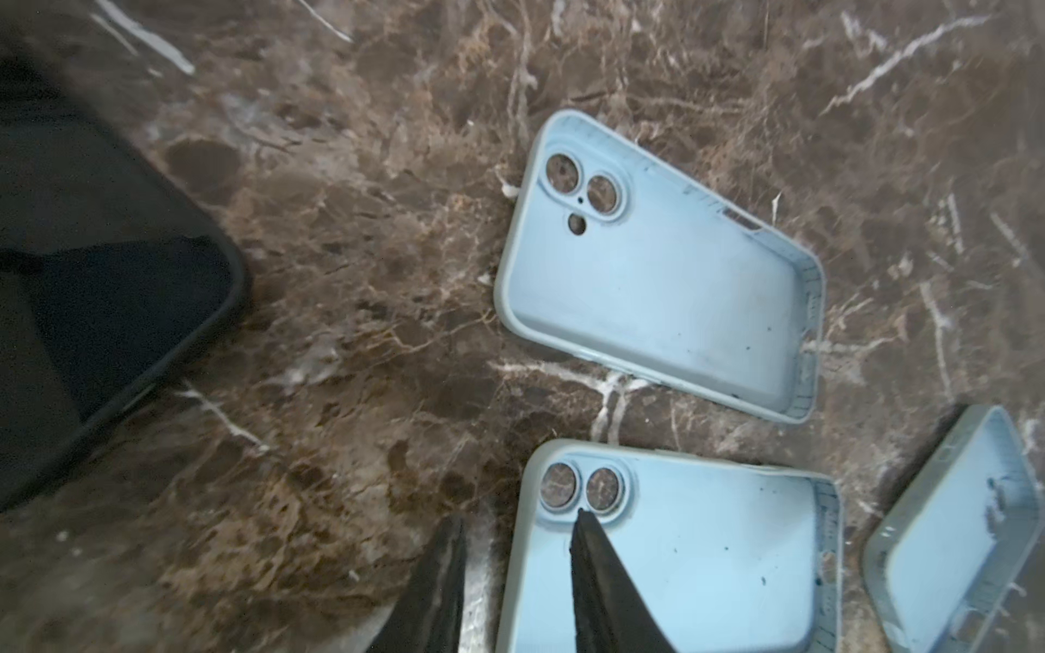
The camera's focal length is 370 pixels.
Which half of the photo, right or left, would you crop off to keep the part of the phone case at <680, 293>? left
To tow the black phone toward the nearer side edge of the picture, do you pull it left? yes
